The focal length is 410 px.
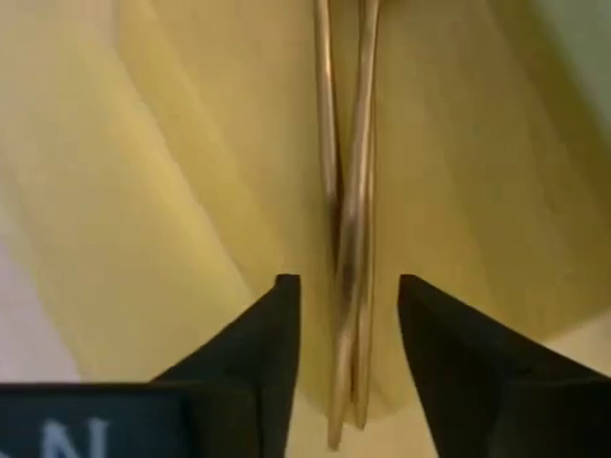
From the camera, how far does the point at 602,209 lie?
0.117m

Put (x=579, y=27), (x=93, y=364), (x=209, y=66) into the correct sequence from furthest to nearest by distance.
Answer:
(x=93, y=364)
(x=209, y=66)
(x=579, y=27)

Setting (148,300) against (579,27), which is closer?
(579,27)

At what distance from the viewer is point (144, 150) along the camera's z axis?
14.6 cm

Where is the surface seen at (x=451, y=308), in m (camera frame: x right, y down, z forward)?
(0.030, 0.016, 0.084)

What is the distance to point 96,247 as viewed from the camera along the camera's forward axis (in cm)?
15.4

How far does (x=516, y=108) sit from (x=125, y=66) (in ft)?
0.424

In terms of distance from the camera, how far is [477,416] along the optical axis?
6.8cm

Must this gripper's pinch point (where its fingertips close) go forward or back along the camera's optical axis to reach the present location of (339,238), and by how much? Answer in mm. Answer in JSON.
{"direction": "forward", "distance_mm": 24}

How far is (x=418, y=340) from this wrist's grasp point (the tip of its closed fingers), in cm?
2.2

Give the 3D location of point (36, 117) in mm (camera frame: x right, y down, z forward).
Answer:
(-98, -41, 153)

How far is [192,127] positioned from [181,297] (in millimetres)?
60

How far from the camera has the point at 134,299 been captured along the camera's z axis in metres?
0.153

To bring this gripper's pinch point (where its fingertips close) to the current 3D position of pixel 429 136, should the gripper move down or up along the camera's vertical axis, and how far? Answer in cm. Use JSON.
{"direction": "up", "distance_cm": 4.6}

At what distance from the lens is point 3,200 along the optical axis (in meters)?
0.159

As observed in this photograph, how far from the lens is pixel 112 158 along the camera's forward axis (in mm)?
149

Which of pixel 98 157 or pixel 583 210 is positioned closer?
pixel 583 210

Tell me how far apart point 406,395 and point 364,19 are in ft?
0.396

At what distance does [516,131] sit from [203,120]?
0.328 ft

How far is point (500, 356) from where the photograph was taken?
6.4cm

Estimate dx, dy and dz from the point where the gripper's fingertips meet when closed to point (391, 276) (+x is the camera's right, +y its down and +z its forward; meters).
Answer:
(0.014, -0.002, 0.025)

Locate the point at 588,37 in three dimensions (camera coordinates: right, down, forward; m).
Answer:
(0.078, -0.053, 0.110)

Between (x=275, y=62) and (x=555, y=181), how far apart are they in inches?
3.70

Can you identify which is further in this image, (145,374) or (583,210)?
(145,374)

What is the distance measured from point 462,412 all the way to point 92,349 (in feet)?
0.457

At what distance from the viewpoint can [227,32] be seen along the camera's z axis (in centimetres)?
13.6

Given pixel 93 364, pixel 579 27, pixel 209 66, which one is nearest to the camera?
pixel 579 27
